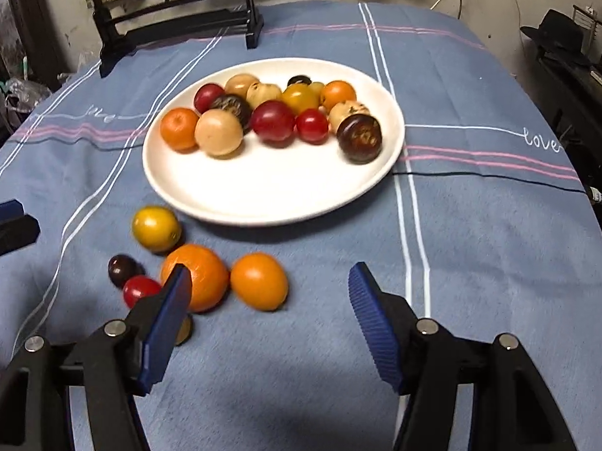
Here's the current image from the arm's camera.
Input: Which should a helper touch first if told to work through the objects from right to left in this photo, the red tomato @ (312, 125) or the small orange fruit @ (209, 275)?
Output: the red tomato
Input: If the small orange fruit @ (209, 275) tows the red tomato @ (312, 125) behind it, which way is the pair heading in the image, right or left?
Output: left
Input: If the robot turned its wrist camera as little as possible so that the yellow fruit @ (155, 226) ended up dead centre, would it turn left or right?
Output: left
